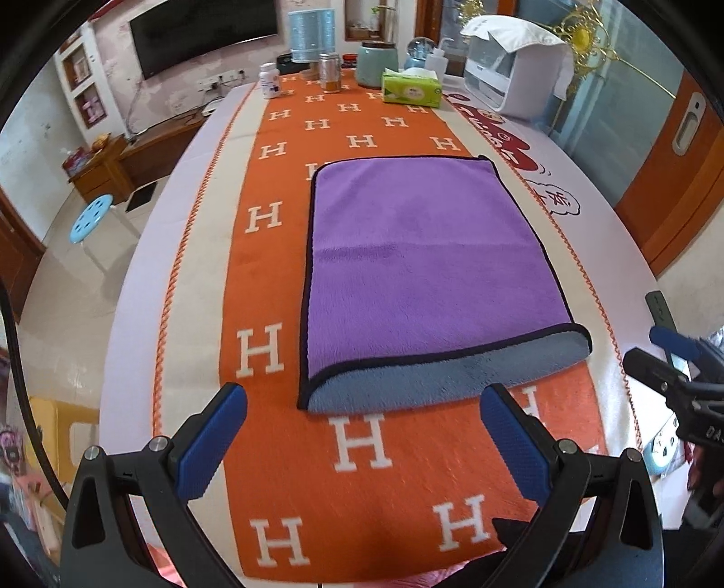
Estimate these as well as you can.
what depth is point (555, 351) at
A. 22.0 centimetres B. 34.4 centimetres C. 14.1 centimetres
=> A
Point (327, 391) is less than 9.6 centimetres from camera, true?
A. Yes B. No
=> B
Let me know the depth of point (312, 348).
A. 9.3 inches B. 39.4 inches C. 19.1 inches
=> A
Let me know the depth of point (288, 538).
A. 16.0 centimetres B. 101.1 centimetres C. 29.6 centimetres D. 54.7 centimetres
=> A
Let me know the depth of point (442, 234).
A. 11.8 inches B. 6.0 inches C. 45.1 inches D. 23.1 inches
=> A
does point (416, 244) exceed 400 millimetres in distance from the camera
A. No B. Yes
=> A
